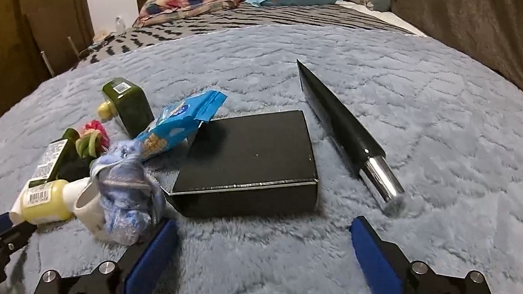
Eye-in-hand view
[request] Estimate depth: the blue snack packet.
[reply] 13.5 centimetres
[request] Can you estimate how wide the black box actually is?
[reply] 6.9 centimetres
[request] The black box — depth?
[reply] 11.4 centimetres
